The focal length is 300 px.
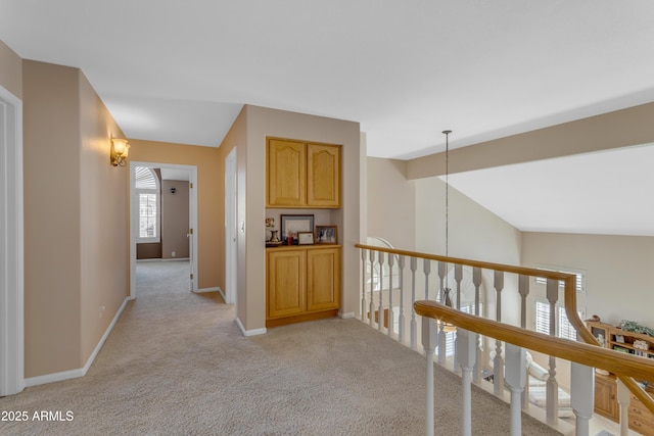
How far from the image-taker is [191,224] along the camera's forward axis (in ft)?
15.8

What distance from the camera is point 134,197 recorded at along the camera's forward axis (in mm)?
4445

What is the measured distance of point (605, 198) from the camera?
4.64 metres

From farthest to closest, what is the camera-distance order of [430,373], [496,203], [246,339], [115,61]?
[496,203]
[246,339]
[115,61]
[430,373]

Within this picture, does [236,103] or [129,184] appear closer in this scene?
[236,103]

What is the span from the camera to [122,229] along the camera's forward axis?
4070 millimetres

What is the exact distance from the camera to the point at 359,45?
6.73ft

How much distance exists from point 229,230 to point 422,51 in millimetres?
3264

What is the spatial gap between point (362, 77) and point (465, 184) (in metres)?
4.24

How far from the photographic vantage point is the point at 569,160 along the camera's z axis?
396 centimetres

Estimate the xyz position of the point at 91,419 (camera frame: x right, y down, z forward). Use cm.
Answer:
(-146, 125, 188)

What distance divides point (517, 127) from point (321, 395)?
12.5ft

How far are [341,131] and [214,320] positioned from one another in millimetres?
2732

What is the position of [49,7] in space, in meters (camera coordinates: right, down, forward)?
(-1.54, -1.17, 1.68)

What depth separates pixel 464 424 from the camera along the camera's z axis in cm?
99

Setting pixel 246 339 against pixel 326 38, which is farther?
pixel 246 339

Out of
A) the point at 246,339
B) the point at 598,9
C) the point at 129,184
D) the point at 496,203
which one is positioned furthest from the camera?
the point at 496,203

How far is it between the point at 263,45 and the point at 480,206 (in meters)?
6.50

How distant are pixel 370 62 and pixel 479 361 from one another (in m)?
2.37

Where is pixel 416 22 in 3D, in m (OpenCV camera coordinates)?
(0.54, -1.17, 1.81)

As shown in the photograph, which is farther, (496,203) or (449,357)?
(496,203)

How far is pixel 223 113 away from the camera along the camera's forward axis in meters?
3.40

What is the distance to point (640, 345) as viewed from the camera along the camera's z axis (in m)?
5.34
